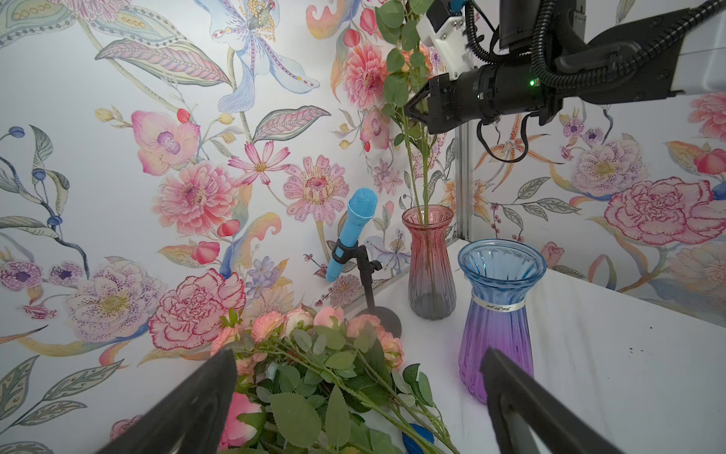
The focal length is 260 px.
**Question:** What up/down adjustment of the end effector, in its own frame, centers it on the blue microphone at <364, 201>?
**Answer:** down 71 millimetres

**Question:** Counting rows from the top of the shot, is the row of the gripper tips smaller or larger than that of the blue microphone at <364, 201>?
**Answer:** larger

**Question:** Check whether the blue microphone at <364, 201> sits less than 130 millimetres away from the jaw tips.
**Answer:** no

